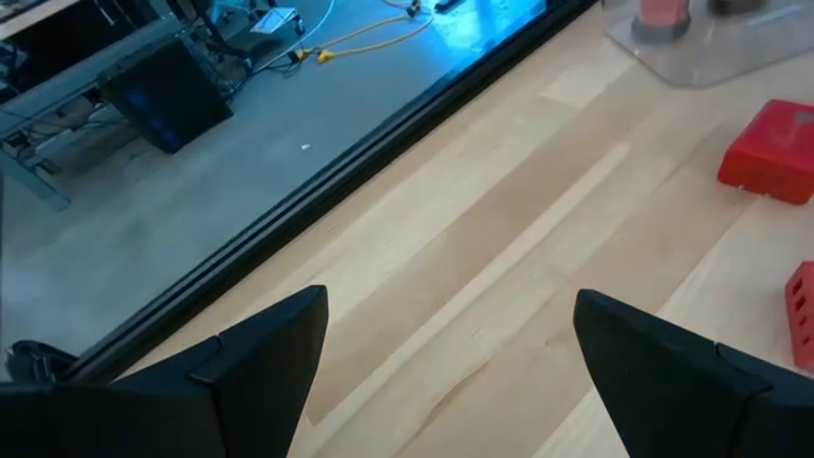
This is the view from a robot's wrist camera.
Report the horizontal and vertical correction that brings the gripper in line with the red block near <767, 166>. I need it in centimetres.
19.5 cm right; 1.2 cm up
Is the red block near <767, 166> beyond where the jaws end up after a 22 cm advance along their pointing direction? Write 1 for yes and 0 for no.
0
